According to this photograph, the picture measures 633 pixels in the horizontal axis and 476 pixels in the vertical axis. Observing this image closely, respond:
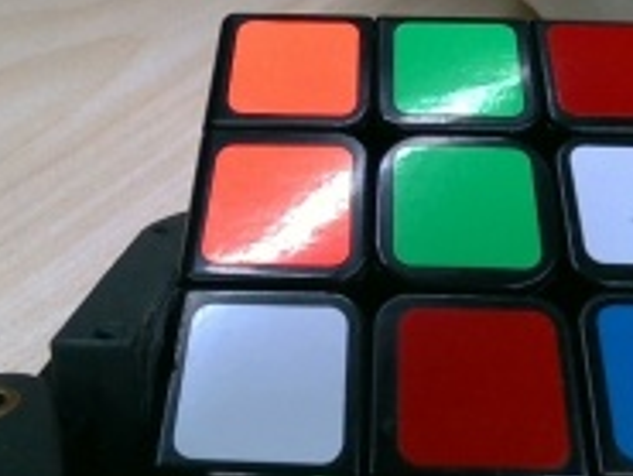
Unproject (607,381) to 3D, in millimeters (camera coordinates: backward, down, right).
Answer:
(-60, 12, 24)

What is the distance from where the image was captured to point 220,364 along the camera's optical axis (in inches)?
2.50

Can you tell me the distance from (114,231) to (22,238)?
0.02 m

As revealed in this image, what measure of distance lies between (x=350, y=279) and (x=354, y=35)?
0.03 m

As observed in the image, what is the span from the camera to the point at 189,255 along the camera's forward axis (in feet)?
0.23

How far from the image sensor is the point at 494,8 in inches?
6.65

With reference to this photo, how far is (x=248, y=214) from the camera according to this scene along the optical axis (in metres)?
0.07

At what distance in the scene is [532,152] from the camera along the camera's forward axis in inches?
2.83

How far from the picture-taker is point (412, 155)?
73 mm

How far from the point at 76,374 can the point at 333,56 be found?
0.134ft

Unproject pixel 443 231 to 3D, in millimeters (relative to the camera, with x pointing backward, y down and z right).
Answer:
(-68, -1, 12)

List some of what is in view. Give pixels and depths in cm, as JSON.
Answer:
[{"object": "cube", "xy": [470, 241], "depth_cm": 6.7}]

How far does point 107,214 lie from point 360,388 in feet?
0.31

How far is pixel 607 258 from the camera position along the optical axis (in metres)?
0.07

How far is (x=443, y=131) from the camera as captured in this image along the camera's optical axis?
2.95 inches

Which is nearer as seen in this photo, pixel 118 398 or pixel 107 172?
pixel 118 398

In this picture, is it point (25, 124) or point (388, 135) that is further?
point (25, 124)

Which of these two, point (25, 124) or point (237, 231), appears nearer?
point (237, 231)
